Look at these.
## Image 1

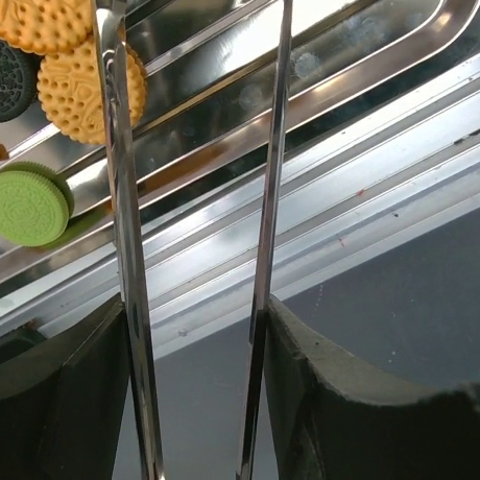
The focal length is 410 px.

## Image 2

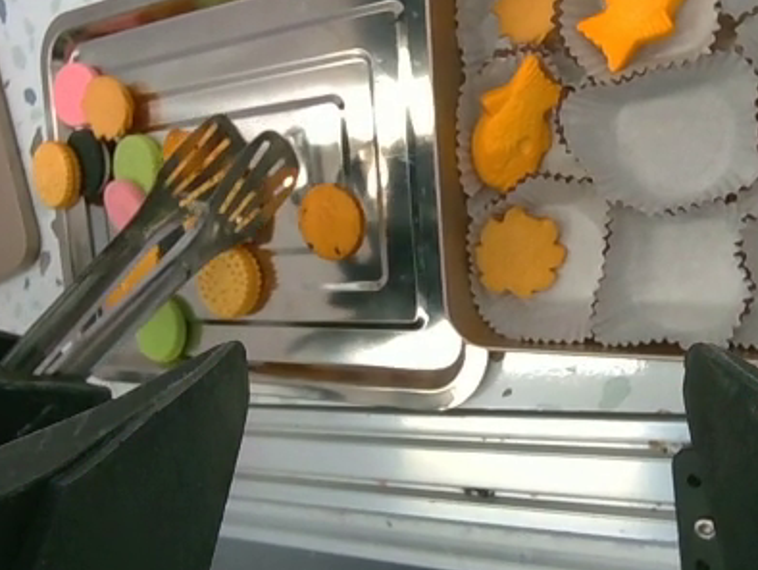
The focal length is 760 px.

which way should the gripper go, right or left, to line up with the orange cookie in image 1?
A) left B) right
A) left
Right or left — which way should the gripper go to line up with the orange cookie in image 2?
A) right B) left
A) right
